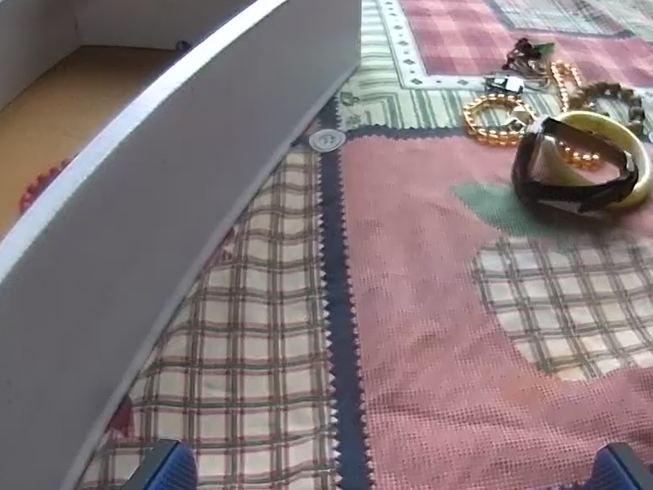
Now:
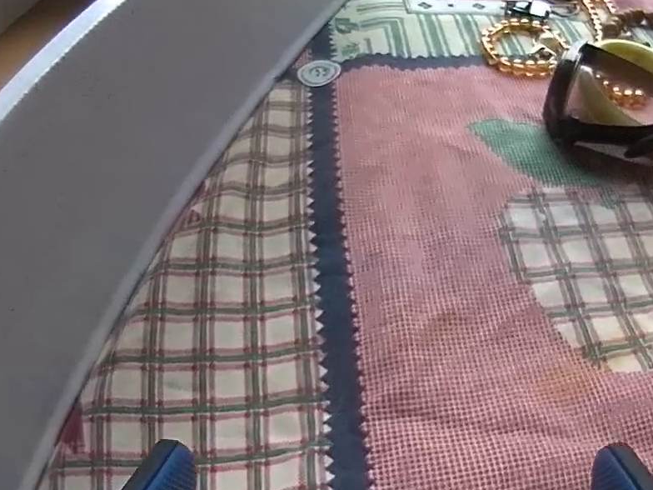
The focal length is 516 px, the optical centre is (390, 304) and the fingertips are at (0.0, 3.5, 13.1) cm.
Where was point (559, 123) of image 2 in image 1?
[524, 185]
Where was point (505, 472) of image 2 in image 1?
[474, 452]
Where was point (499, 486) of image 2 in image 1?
[468, 462]
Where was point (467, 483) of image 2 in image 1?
[443, 460]
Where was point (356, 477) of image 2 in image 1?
[357, 454]
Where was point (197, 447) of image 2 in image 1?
[229, 434]
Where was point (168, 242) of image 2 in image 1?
[205, 274]
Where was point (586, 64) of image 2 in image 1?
[549, 135]
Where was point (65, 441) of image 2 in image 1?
[116, 427]
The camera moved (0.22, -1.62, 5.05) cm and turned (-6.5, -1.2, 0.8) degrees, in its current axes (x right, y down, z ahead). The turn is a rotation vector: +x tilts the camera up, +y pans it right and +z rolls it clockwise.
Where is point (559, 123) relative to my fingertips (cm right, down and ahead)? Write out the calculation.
Same point in image 1: (524, 185)
Lens distortion: too large to triangulate
Depth by eye ≈ 21.5 cm
Right of the camera ≈ 7.7 cm
Down from the camera ≈ -8.2 cm
From the fingertips = (right, down, depth) − fingertips = (7.7, -8.2, 21.5) − (0.0, 3.5, 13.1) = (7.7, -11.7, 8.4) cm
Between the fingers? no
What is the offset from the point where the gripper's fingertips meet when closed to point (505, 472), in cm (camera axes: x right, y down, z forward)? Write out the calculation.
Same point in image 1: (474, 452)
Lens distortion: small
Corrected for the turn = (474, 452) rotated by (6.5, 1.2, -0.8) degrees = (484, 390)
Shift in y = 390 − 472 = -82 px
Pixels from centre = 390 − 304 = 86 px
Depth = (focal length × move down − pixels from centre × move ahead) ÷ shift = (516 × (-1.62) − 86 × 5.05) ÷ (-82) = (-835.92 − 434.3) ÷ (-82) = -1270.22 ÷ (-82) = 15.5 cm
Right of the camera ≈ 3.7 cm
Down from the camera ≈ 5.3 cm
From the fingertips = (right, down, depth) − fingertips = (3.7, 5.3, 15.5) − (0.0, 3.5, 13.1) = (3.7, 1.8, 2.4) cm
Between the fingers? no
